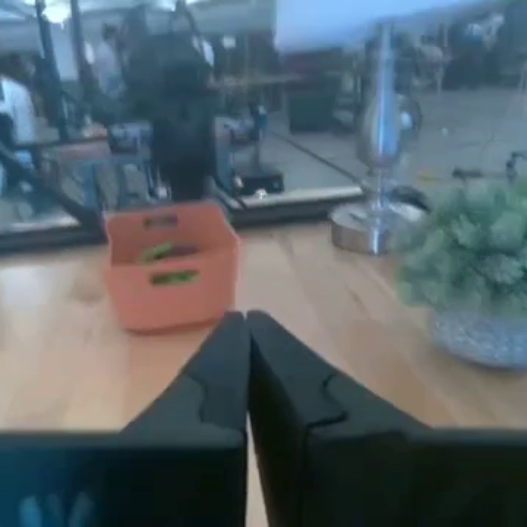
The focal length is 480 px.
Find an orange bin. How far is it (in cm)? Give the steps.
Position in the image: (157, 306)
Edge pixels: (106, 276), (237, 257)
Span in pixels = sqrt((237 - 106)**2 + (276 - 257)**2) = 132 px
Real span ~ 12.5 cm
Distance from the camera = focal length * real span / span in pixels = 480 * 12.5 / 132 = 45.5 cm
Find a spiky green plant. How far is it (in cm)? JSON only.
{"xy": [508, 256], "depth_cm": 32.6}
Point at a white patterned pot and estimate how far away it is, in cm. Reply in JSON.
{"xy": [495, 341], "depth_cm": 35.6}
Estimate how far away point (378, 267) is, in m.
0.59
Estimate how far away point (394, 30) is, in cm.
56.5
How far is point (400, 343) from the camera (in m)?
0.43
